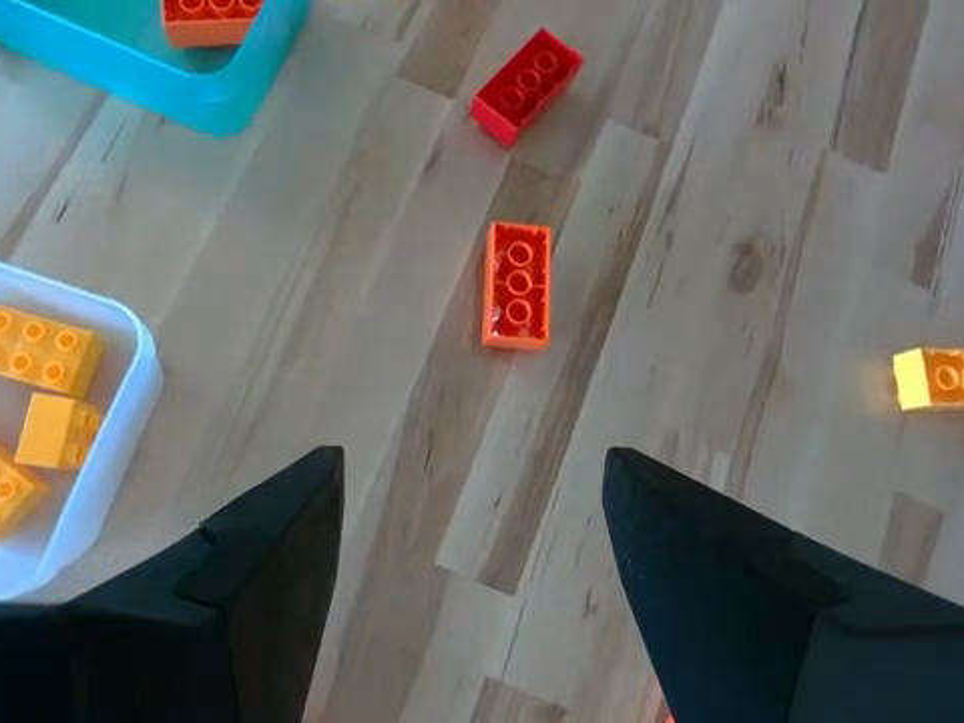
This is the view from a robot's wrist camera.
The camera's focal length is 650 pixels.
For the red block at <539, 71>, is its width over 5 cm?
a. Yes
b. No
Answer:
b
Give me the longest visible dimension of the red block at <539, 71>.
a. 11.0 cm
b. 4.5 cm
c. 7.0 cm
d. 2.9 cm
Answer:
c
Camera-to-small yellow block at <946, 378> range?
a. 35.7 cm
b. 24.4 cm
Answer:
a
